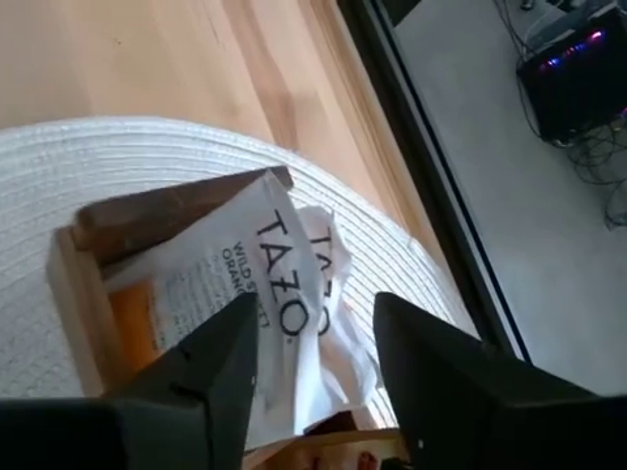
> Where is the wooden box at (88, 294) left-right relative to the gripper fingers, and how far?
[A] right by 6.3 cm
[B] left by 6.3 cm
B
> How far must the end effector travel sideways and vertically to aim directly at the white-orange tea sachet at (230, 282)?
[A] right by 2.5 cm and up by 0.5 cm
[B] left by 2.5 cm and up by 0.5 cm
B
> Estimate how much forward motion is left before the fingertips draw level with the white-orange tea sachet at (230, 282).
0.6 cm
